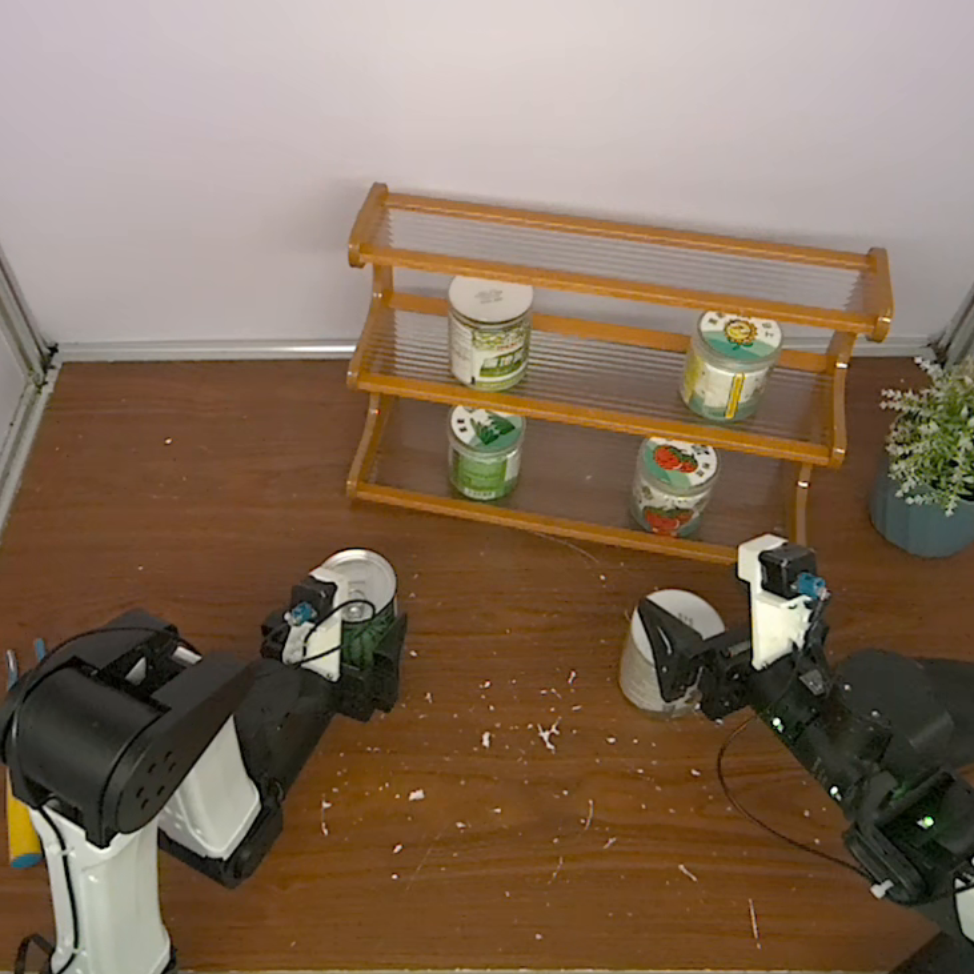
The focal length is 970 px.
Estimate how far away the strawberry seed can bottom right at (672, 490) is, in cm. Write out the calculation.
Real size: about 10.7 cm
Edge pixels: (662, 539), (683, 441)
Size in pixels = sqrt((683 - 662)^2 + (539 - 441)^2) = 100 px
Depth = focal length * real size / size in pixels = 970 * 10.7 / 100 = 103.8 cm
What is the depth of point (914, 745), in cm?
57.9
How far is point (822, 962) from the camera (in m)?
0.783
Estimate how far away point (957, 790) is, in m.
0.629
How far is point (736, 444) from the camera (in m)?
0.930
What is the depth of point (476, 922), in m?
0.809
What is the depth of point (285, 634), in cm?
86.5
